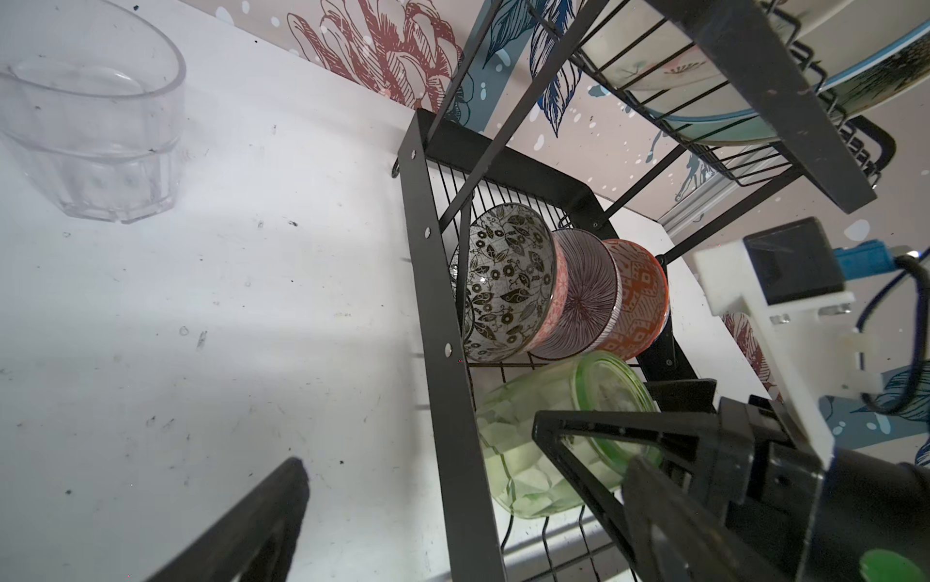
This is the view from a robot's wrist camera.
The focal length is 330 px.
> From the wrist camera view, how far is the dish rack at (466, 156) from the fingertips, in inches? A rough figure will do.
14 in
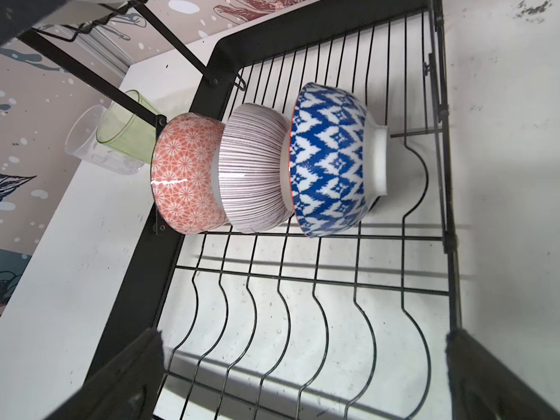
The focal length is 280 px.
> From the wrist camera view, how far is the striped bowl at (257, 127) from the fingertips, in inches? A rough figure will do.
6 in
